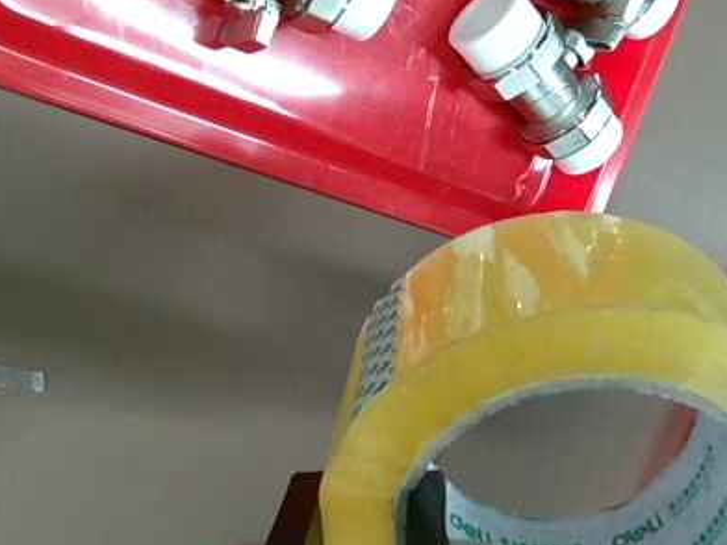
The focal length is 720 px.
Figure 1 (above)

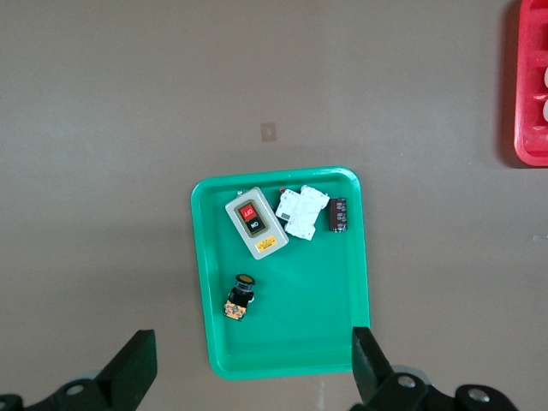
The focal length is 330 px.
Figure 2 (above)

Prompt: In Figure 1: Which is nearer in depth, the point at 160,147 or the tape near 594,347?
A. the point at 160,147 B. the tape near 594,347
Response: B. the tape near 594,347

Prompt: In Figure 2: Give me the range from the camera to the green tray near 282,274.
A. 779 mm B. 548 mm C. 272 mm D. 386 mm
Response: B. 548 mm

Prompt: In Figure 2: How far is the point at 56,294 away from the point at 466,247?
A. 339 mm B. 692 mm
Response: B. 692 mm

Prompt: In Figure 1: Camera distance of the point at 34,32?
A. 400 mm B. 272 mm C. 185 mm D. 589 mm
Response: B. 272 mm

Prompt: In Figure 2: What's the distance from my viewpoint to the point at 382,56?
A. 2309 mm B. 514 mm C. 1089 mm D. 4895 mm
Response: B. 514 mm

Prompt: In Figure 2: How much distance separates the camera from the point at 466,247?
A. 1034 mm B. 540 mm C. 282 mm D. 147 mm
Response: B. 540 mm

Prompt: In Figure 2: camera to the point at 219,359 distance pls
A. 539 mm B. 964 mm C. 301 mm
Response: A. 539 mm

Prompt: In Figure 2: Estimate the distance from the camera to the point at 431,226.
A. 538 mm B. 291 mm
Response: A. 538 mm

